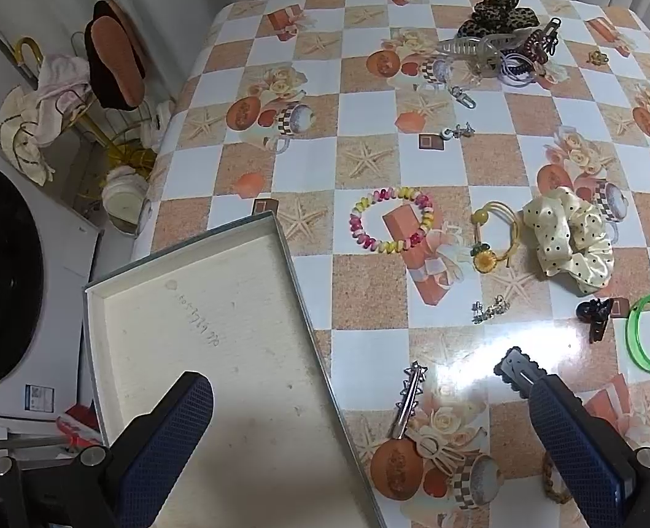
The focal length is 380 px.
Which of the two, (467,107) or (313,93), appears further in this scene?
(313,93)

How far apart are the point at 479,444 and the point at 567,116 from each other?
1.200ft

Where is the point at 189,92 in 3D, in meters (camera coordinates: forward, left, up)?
(0.445, 0.185, 0.225)

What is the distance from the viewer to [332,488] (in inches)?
10.40

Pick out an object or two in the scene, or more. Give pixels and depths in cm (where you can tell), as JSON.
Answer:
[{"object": "pastel beaded bracelet", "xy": [393, 228]}, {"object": "leopard-print scrunchie", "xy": [497, 13], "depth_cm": 37.0}, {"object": "silver star-topped hair pin", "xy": [408, 397], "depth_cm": 28.0}, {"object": "shallow white cardboard box lid", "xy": [218, 376], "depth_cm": 30.7}, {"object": "black scalloped snap hair clip", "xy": [518, 369], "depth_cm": 27.0}]

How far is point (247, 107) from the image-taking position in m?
0.41

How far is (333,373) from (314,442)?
0.194 feet

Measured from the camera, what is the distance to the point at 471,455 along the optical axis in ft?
0.85

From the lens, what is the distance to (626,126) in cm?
33.4

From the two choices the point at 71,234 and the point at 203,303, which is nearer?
the point at 203,303

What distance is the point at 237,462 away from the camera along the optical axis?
28.0cm

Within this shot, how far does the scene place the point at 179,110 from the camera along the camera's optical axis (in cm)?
43.6

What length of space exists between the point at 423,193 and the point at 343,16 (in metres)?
0.32

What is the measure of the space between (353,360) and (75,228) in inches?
40.44

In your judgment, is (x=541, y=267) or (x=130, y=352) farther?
(x=130, y=352)

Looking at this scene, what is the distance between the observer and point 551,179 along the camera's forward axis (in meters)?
0.33

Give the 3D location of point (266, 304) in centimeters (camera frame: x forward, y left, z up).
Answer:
(32.3, 5.1, -3.5)

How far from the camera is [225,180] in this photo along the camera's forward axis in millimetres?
381
